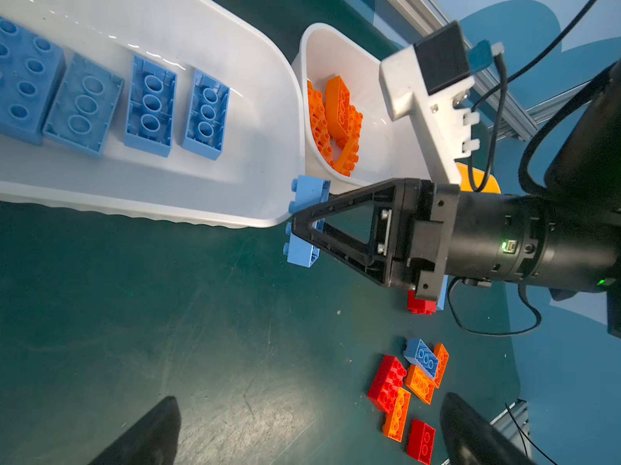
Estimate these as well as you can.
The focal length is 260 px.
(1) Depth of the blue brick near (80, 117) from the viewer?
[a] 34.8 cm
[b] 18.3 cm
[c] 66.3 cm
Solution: b
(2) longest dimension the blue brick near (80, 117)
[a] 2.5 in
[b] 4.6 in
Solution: a
